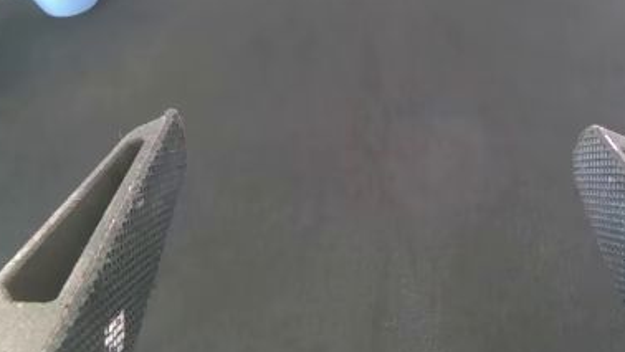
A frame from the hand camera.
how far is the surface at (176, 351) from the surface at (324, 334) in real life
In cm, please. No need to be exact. Approximately 8 cm.
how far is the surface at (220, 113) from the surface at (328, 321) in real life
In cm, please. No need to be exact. Approximately 19 cm.
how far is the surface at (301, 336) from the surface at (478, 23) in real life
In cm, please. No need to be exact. Approximately 32 cm.
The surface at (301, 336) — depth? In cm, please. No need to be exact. Approximately 30 cm.
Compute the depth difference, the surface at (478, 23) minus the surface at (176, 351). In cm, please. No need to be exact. Approximately 17 cm.
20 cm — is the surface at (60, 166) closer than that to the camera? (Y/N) N.
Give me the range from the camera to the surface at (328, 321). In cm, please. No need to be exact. Approximately 30 cm.
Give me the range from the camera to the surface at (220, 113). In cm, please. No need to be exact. Approximately 41 cm.
